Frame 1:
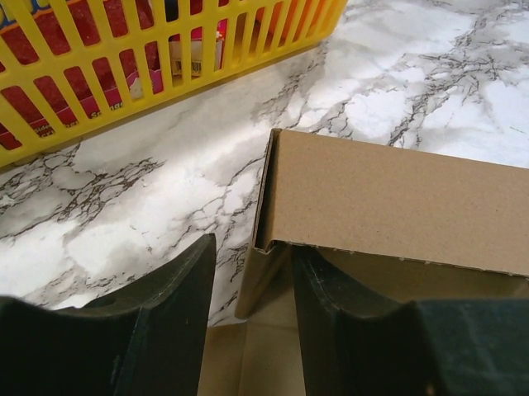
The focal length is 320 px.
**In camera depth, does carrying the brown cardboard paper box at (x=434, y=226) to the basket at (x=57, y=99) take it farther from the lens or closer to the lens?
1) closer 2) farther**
2) farther

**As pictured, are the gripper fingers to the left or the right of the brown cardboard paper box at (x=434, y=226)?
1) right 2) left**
2) left

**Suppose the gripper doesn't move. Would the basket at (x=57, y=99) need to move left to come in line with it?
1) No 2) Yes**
1) No

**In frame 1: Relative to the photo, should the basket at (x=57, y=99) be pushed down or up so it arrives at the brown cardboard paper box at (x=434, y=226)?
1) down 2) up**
1) down

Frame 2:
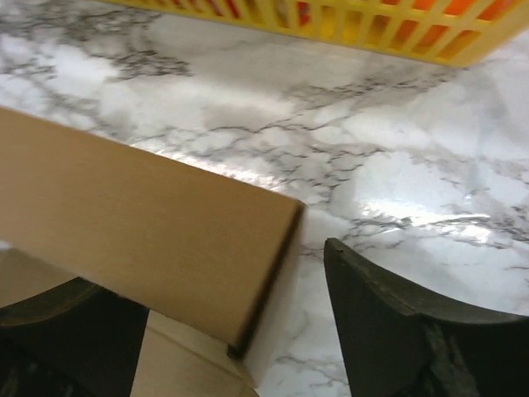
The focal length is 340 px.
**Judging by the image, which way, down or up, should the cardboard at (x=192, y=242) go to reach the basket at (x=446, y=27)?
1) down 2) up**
2) up

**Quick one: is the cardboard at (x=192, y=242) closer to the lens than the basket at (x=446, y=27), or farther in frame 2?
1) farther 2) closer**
2) closer

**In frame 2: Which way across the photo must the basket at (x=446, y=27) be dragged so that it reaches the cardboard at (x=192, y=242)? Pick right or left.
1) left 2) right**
1) left

